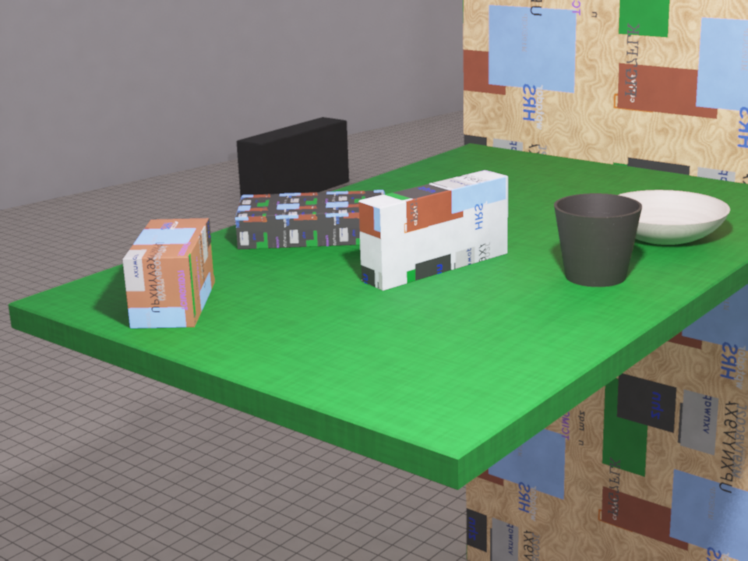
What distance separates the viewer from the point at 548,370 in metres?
1.026

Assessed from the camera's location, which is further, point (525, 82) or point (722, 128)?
point (525, 82)

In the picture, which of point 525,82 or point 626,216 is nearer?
point 626,216

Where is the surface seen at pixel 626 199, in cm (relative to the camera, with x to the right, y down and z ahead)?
(26.7, -8.5, 124.3)

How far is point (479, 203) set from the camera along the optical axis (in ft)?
4.205

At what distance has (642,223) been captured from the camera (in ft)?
4.275

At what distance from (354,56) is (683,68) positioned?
3.810m

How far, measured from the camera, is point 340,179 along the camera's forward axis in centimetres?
454.0

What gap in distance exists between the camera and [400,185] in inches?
63.67

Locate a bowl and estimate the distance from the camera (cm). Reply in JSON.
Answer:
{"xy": [676, 213], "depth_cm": 140.8}

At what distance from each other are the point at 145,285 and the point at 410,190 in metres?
0.303

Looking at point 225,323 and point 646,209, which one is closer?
point 225,323

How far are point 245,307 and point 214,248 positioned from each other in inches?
8.00

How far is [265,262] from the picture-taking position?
1.325 metres

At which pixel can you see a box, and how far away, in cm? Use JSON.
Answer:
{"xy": [169, 273], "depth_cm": 113.0}

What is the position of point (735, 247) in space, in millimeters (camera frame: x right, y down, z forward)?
(407, -37, 1324)

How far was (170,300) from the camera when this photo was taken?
113.9 centimetres

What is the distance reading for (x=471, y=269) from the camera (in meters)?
1.281

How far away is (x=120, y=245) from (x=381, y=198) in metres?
2.816
